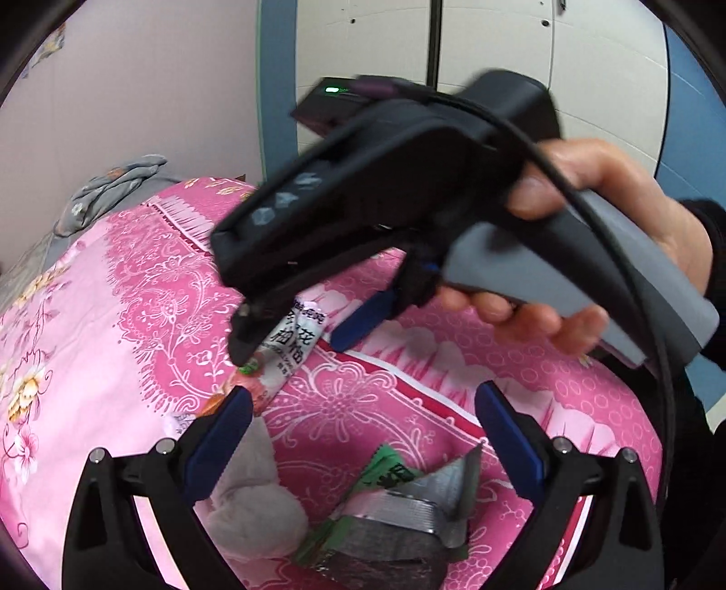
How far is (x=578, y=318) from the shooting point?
0.248 ft

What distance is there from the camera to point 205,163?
1.256 m

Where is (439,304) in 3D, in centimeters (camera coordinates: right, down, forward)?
(6.6, -0.4, 23.7)

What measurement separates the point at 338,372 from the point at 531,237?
0.455 ft

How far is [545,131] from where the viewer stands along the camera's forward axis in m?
0.065

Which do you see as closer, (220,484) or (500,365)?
(220,484)

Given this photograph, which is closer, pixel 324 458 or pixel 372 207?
pixel 372 207

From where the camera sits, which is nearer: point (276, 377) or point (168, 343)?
point (276, 377)

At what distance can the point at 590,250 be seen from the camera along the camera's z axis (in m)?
0.070

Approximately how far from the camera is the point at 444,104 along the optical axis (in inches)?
2.71

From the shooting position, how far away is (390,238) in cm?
9.8

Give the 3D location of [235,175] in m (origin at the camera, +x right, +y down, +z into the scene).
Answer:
(-0.784, -0.821, 1.447)

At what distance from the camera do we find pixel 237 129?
1279mm

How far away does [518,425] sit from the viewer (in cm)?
7.7

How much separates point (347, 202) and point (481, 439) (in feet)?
0.473

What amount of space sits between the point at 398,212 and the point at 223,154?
171.8 cm

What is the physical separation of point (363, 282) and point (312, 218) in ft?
0.598

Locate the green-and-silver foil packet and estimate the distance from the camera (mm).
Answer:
(399,513), 74 mm
